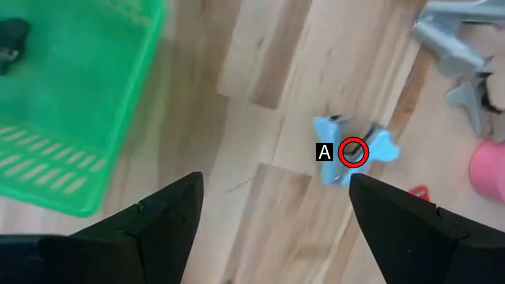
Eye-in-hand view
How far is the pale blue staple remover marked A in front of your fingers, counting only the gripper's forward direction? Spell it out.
eight centimetres
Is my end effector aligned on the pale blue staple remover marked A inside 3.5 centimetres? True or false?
false
